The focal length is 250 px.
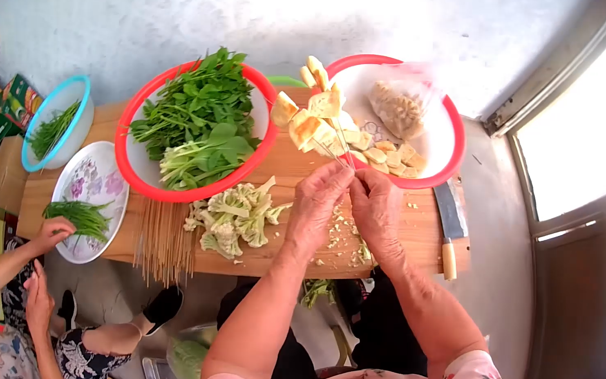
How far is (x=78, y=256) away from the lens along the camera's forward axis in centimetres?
45.5

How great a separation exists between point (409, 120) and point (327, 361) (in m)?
0.728

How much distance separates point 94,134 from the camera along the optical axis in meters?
1.409

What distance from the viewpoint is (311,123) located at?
34.7 centimetres

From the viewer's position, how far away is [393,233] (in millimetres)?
294

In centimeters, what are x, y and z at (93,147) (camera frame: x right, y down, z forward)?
(-63.9, -14.3, 56.4)

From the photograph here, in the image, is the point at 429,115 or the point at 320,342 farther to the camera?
the point at 320,342

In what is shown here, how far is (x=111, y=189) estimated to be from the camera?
53.4 centimetres

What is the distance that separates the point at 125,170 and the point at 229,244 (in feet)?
0.882

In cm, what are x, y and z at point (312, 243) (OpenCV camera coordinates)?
(1.2, 6.7, 31.0)

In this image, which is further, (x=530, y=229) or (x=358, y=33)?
(x=530, y=229)

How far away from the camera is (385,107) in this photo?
0.585m

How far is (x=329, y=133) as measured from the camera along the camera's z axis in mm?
360

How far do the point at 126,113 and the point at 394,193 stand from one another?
0.569m

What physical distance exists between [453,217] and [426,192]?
0.099 meters

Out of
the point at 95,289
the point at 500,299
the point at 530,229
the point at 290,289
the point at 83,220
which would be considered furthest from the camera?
the point at 530,229

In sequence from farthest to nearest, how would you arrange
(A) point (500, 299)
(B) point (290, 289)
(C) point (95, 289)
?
(A) point (500, 299) > (C) point (95, 289) > (B) point (290, 289)

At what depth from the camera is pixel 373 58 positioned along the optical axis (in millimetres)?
525

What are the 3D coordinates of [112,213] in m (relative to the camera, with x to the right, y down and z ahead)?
(-0.491, 0.052, 0.510)

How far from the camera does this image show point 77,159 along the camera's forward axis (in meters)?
0.553

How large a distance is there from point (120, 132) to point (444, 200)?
0.783 m

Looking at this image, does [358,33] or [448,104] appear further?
[358,33]

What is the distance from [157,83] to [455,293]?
113.6 cm
